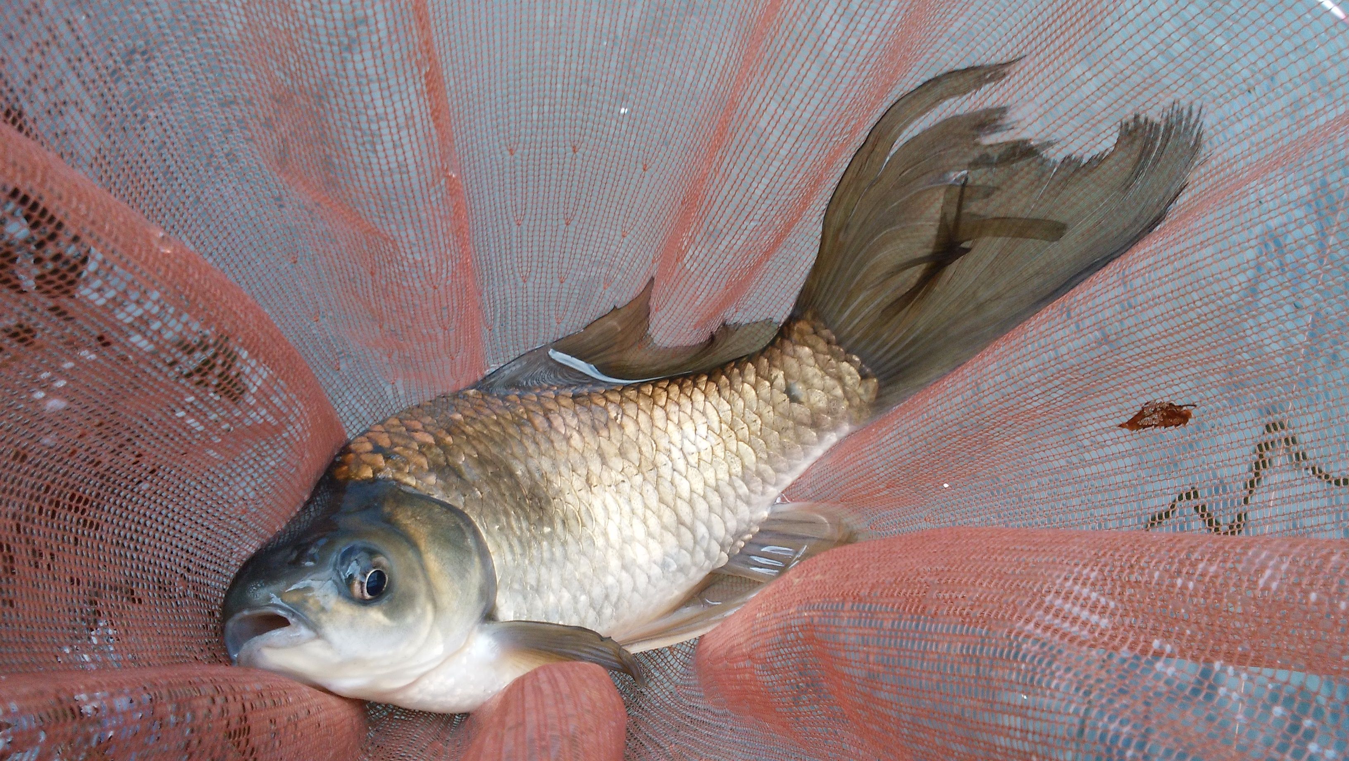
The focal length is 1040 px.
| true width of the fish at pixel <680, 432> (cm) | 9.3 |
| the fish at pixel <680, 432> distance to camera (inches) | 12.5 |
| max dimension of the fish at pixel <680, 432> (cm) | 32.0 |
